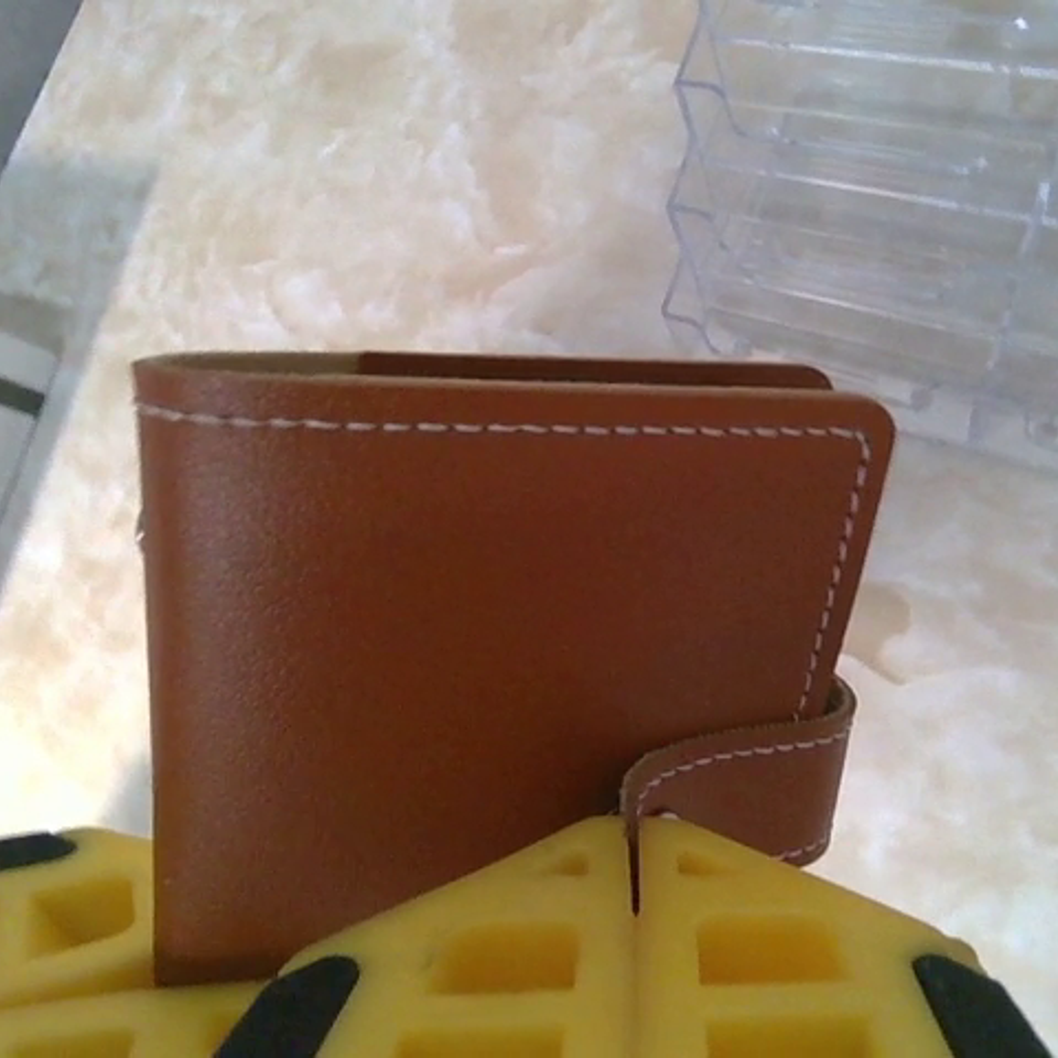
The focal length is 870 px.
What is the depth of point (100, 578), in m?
0.382
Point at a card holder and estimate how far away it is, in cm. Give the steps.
Pixel: (494, 640)
Edge pixels: (150, 669), (839, 651)
Apparent size = sqrt((839 - 150)**2 + (669 - 651)**2) = 689 px
True size ~ 7.1 cm
Distance = focal length * true size / apparent size = 870 * 7.1 / 689 = 9.0 cm
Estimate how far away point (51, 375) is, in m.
0.422
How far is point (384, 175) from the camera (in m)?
0.371
